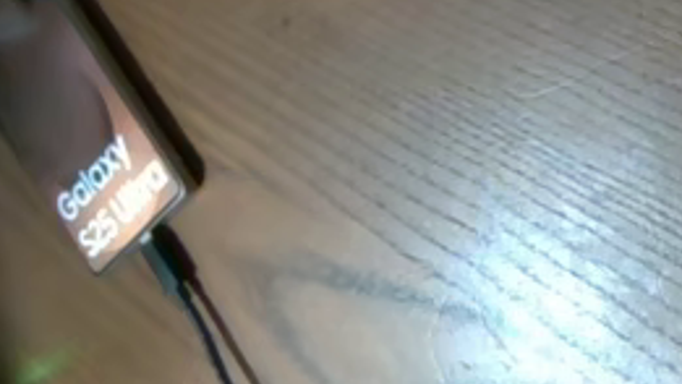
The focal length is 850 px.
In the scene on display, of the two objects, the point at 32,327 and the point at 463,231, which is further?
the point at 32,327

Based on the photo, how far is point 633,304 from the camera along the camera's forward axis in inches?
10.20

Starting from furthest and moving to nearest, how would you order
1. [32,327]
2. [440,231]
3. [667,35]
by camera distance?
[32,327] > [440,231] > [667,35]

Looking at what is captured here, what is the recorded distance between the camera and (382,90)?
0.290 meters

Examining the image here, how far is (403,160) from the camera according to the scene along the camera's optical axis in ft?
0.959

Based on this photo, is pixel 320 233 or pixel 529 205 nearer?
pixel 529 205

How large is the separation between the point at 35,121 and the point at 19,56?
29 millimetres

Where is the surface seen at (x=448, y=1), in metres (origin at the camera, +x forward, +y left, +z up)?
(0.268, -0.035, 0.061)

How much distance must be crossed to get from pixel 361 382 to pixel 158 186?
111 mm

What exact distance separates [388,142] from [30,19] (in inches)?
6.75

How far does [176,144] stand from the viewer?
1.147 feet

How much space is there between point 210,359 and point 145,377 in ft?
0.142

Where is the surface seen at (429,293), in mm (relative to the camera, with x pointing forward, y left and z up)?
(300, -32, -36)

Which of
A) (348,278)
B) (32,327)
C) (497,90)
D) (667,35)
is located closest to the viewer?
(667,35)

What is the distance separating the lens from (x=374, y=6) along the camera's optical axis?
0.928ft

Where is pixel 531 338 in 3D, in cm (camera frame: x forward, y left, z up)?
(28.3, -6.5, -4.9)

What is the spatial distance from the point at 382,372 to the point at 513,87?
0.400 feet

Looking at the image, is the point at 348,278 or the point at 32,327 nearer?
the point at 348,278

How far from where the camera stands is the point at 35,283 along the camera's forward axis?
42.4 cm

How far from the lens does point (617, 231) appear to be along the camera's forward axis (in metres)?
0.256

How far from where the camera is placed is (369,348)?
0.321 meters

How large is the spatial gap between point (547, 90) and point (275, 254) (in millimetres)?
131

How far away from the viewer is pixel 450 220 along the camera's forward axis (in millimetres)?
288
